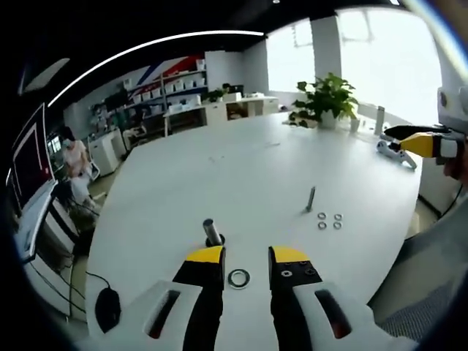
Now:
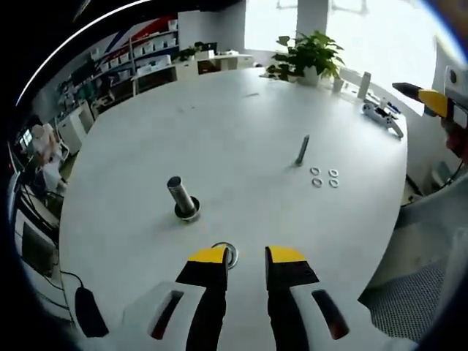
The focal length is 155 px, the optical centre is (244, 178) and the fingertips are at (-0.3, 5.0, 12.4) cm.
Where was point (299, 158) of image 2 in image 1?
[308, 205]
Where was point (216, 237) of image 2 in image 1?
[235, 264]
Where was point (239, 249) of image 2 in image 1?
[252, 274]
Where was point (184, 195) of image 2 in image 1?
[214, 232]
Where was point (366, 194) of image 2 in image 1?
[368, 233]
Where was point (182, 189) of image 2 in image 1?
[213, 227]
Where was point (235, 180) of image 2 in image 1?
[254, 223]
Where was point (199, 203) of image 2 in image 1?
[224, 239]
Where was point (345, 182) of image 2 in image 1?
[349, 224]
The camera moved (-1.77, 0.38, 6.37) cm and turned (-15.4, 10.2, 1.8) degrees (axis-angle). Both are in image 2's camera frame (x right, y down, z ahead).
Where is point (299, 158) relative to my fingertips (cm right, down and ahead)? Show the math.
Same point in image 1: (308, 205)
Lens distortion: too large to triangulate
Depth by eye ≈ 26.1 cm
Right of the camera ≈ 9.6 cm
Down from the camera ≈ -3.7 cm
Offset = (right, down, depth) - fingertips = (9.6, -3.7, 26.1) - (-0.3, 5.0, 12.4) = (9.9, -8.7, 13.7) cm
Between the fingers? no
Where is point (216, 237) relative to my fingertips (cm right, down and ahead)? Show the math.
Same point in image 1: (235, 264)
Lens distortion: too large to triangulate
Depth by eye ≈ 18.1 cm
Right of the camera ≈ -3.6 cm
Down from the camera ≈ 7.2 cm
Offset = (right, down, depth) - fingertips = (-3.6, 7.2, 18.1) - (-0.3, 5.0, 12.4) = (-3.3, 2.2, 5.7) cm
Between the fingers? no
